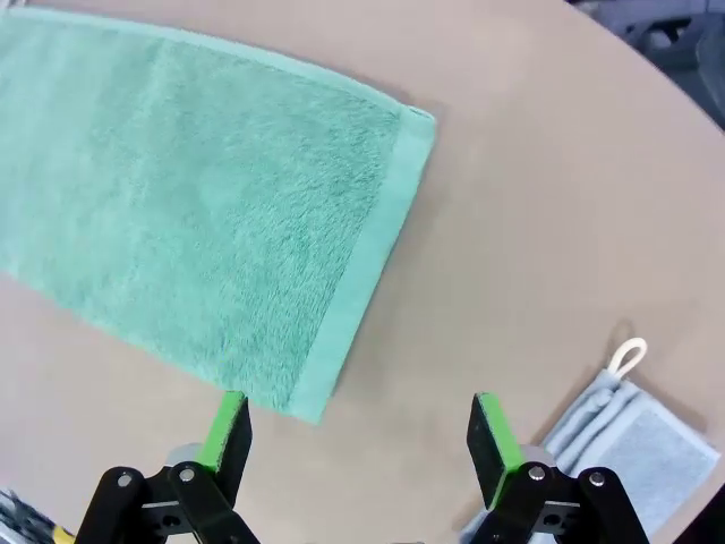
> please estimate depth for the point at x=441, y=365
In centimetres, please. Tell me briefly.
The depth is 23.0 cm.
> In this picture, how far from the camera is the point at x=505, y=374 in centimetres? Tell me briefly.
Estimated at 23.1 cm.
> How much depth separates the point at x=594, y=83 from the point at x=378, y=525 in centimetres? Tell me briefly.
It's 8.9 cm deeper.
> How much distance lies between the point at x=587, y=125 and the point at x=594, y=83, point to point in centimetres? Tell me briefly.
roughly 2.5 cm
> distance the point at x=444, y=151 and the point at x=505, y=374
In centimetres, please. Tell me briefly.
Best guess: 13.3 cm.
